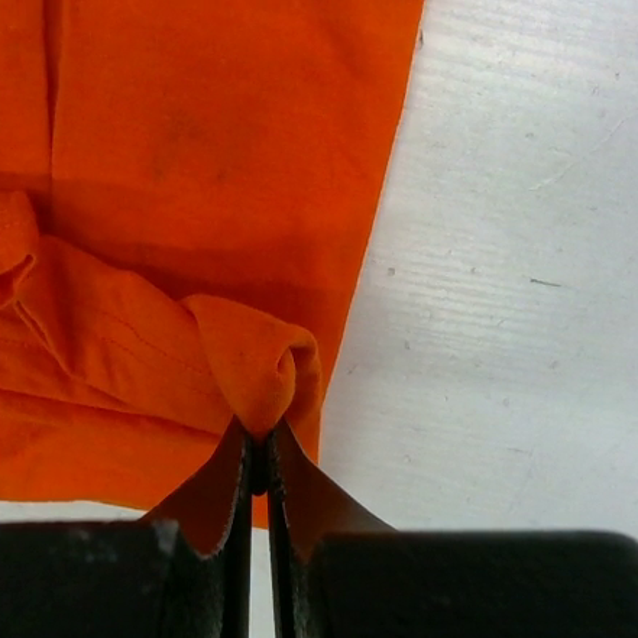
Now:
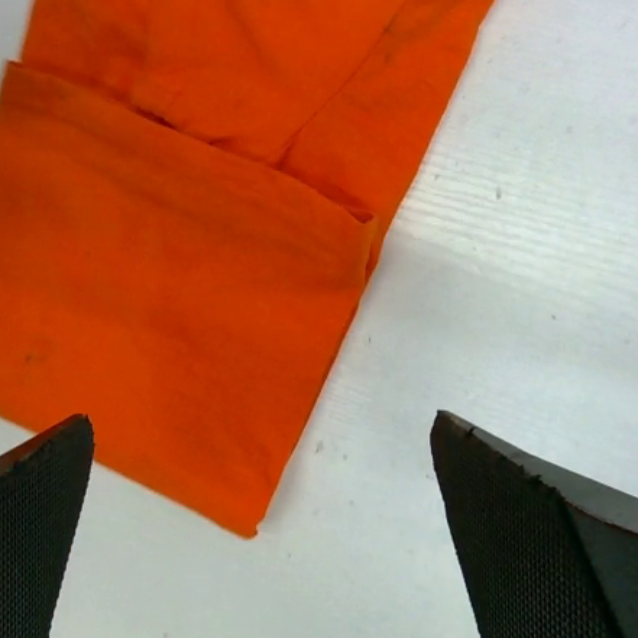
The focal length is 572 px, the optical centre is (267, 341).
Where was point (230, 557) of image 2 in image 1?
hidden
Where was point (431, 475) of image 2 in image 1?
[548, 273]
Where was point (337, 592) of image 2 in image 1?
[395, 478]
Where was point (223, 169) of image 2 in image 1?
out of view
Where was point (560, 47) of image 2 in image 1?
out of view
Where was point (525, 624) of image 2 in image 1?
on the gripper
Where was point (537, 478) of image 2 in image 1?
on the gripper
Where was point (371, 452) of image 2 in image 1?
[436, 253]
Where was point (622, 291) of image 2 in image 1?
out of view
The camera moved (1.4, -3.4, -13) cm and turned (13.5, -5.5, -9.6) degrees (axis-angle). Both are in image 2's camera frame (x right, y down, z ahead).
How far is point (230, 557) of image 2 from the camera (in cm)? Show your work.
In image 1: hidden, so can't triangulate
Depth by eye ≈ 32.9 cm
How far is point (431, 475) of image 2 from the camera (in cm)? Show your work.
In image 1: (548, 273)
Lens distortion: small
Corrected for the turn = (548, 273) rotated by (-13.5, 5.5, 9.6) degrees = (619, 464)
Disparity in x = 619 − 431 = 188 px
Pixels from centre = 619 − 267 = 352 px
Depth = (focal length × move right − pixels from centre × move ahead) ÷ disparity = (572 × 1.4 − 352 × (-13)) ÷ 188 = (800.8 − (-4576)) ÷ 188 = 5376.8 ÷ 188 = 28.6 cm
